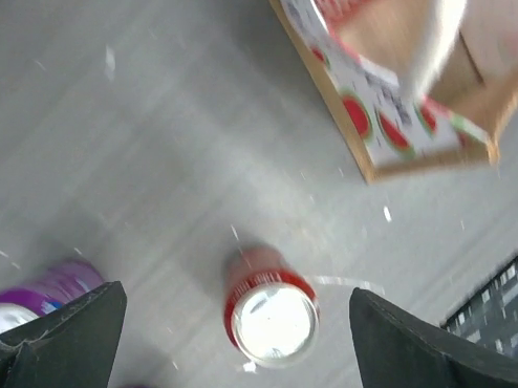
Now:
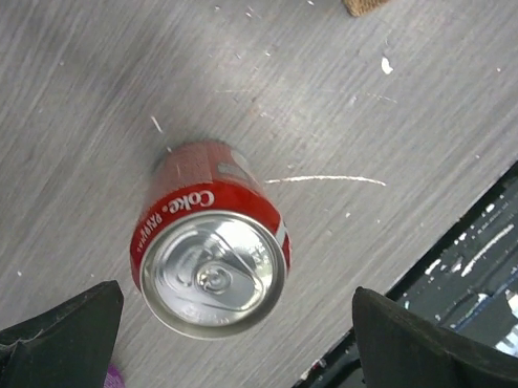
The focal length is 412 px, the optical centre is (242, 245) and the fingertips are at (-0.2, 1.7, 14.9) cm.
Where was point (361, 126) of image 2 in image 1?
[369, 250]
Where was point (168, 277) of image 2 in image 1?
[248, 321]
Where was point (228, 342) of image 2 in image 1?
out of view
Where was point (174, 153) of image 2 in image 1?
[245, 252]
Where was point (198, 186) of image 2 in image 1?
[271, 268]
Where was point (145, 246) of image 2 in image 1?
[238, 301]
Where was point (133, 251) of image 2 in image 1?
[229, 304]
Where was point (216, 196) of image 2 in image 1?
[282, 277]
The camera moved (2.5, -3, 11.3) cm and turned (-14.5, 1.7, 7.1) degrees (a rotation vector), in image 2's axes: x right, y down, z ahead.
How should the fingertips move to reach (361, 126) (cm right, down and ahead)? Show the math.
In image 1: (369, 250)
Lens distortion: small
Corrected for the turn = (369, 250) rotated by (14.5, -1.7, -7.1) degrees = (353, 129)
Disparity in x = 353 − 361 = -8 px, too small to triangulate
Depth by eye ≈ 25.2 cm
Right of the camera = (x − centre x) × depth / focal length = (361 − 242) × 25.2 / 412 = 7.3 cm
Down from the camera = (y − centre y) × depth / focal length = (126 − 245) × 25.2 / 412 = -7.3 cm
Offset = (right, down, depth) − fingertips = (7.3, -7.3, 25.2) − (-0.2, 1.7, 14.9) = (7.5, -9.0, 10.3) cm
Is that point where the fingertips would close? no
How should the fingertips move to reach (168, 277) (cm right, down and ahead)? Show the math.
In image 1: (248, 321)
Lens distortion: small
Corrected for the turn = (248, 321) rotated by (14.5, -1.7, -7.1) degrees = (239, 216)
Disparity in x = 239 − 168 = 71 px
Pixels from centre = 239 − 242 = -3 px
Depth = (focal length × move right − pixels from centre × move ahead) / disparity = (412 × 2.5 − (-3) × 11.3) / 71 = (1030 − (-33.9)) / 71 = 1063.9 / 71 = 15.0 cm
Right of the camera = (x − centre x) × depth / focal length = (168 − 242) × 15.0 / 412 = -2.7 cm
Down from the camera = (y − centre y) × depth / focal length = (277 − 245) × 15.0 / 412 = 1.2 cm
Offset = (right, down, depth) − fingertips = (-2.7, 1.2, 15.0) − (-0.2, 1.7, 14.9) = (-2.5, -0.5, 0.1) cm
Is that point where the fingertips would close? maybe
